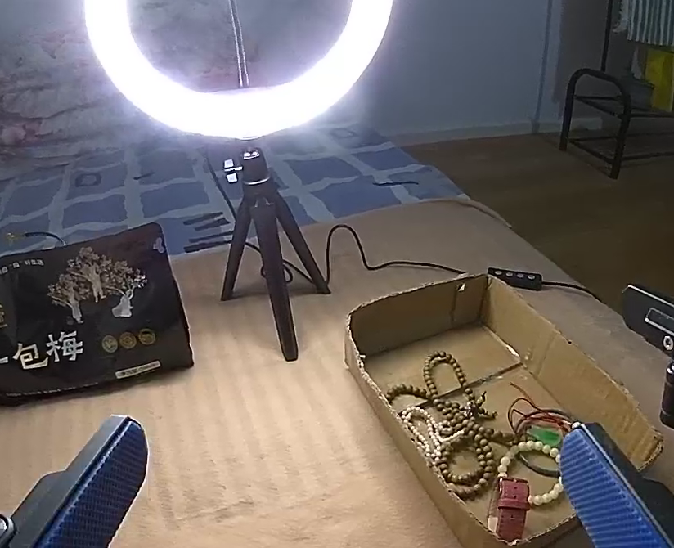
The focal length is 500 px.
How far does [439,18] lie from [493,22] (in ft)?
0.86

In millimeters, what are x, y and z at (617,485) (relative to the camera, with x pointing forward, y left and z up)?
(80, -54, -41)

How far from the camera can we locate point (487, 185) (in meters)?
1.67

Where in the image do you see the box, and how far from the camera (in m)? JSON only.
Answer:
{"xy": [584, 361], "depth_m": 0.396}

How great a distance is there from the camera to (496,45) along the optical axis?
187.8 cm

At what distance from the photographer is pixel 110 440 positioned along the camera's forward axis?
92 mm

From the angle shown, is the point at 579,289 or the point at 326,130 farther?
the point at 326,130

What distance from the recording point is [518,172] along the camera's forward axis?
1760 mm

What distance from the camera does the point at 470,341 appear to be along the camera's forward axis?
1.643 feet

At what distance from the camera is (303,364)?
496 millimetres

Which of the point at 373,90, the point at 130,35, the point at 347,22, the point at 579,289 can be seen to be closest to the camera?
the point at 130,35

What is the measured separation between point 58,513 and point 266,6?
167.3cm

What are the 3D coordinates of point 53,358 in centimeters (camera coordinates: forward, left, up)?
(43.4, 27.8, -8.2)

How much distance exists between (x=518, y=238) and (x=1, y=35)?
4.802 feet

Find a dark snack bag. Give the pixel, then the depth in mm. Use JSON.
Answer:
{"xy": [69, 316], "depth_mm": 433}

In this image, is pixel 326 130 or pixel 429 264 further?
pixel 326 130

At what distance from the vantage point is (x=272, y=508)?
0.36 m

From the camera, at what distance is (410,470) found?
0.38 m

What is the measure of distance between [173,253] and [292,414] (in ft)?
1.19
